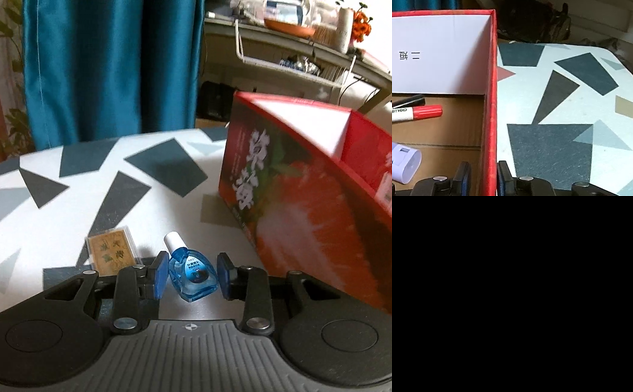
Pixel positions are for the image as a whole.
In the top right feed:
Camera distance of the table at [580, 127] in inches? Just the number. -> 13.2
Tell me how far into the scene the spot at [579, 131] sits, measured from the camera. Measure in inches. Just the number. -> 12.9
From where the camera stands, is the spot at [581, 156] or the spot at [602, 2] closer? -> spot at [581, 156]
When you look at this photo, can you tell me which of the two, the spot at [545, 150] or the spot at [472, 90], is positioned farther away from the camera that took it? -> spot at [472, 90]
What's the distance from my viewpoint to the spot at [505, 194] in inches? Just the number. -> 3.6
